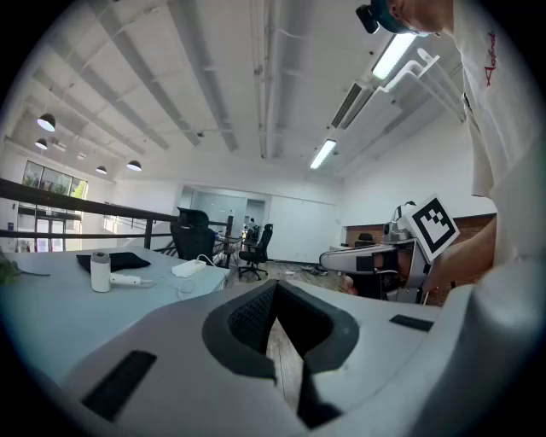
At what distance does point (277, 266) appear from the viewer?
3461mm

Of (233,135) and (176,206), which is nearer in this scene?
(233,135)

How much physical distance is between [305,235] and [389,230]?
4.06 meters

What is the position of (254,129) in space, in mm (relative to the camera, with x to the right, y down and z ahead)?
(-562, -2383, 3115)

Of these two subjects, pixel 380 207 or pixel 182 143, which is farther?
pixel 182 143

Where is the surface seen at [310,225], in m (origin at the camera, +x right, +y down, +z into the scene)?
(1.179, 0.324, 4.128)

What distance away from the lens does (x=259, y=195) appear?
4873 millimetres

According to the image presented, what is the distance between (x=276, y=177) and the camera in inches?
166.59

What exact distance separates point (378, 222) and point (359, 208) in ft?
2.71

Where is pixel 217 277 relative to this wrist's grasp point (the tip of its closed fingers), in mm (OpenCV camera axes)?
(-307, 271, 491)

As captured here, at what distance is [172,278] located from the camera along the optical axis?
45.9 cm

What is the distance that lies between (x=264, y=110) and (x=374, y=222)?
3.59 metres

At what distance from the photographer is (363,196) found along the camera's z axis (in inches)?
126.04

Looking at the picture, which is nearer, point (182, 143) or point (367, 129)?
point (367, 129)

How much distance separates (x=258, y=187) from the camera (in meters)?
4.18

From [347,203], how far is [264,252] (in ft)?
10.38

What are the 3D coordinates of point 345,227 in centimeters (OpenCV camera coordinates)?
(236.3, 39.1, 401.9)

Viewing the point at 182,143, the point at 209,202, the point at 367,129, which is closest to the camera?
the point at 367,129

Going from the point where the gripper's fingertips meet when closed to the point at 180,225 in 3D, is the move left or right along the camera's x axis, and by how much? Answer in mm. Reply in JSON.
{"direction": "left", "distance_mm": 886}

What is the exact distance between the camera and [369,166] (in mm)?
2983

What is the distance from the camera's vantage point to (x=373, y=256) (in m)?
0.13

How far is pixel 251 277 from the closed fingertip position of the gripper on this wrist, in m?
2.72

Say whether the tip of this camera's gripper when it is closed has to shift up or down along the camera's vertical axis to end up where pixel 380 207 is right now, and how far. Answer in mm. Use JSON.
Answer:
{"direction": "up", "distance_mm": 245}

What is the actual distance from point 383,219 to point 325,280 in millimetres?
1936

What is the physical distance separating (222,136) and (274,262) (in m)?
4.12

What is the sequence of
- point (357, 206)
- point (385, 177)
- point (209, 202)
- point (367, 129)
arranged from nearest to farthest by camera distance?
point (367, 129) → point (385, 177) → point (357, 206) → point (209, 202)

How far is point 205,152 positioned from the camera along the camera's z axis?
4.19 metres
